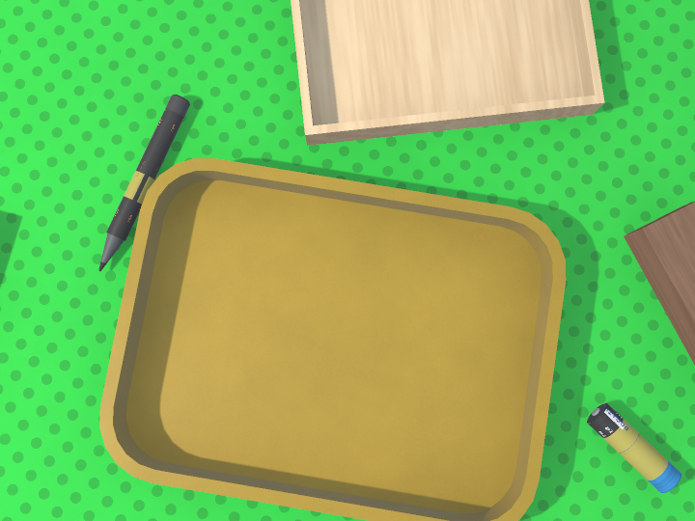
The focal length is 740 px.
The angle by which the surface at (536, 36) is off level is 0°.
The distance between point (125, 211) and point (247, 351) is 9.7 centimeters.
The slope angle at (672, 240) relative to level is 0°.
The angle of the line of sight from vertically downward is 7°.
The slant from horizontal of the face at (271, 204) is 0°.
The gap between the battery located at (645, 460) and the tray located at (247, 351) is 2.6 centimeters.
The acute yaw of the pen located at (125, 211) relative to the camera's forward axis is 24°.
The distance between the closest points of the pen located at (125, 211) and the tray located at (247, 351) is 0.6 centimeters.
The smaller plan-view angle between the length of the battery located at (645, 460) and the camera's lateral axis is 44°.
